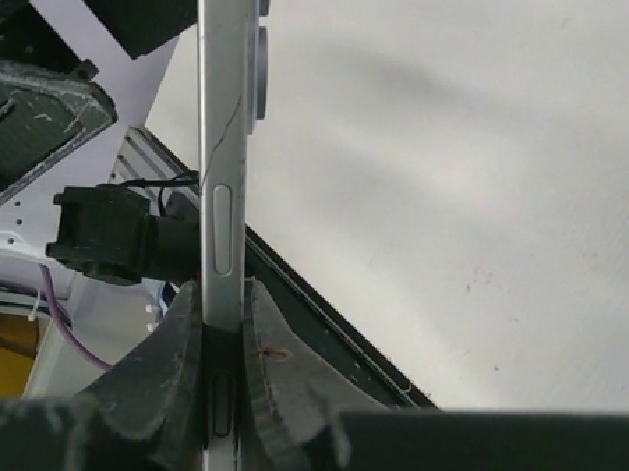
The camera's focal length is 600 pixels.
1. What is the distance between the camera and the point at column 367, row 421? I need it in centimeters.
3.4 cm
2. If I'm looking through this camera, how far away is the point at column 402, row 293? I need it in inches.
16.0 in
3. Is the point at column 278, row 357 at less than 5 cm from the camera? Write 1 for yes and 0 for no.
0
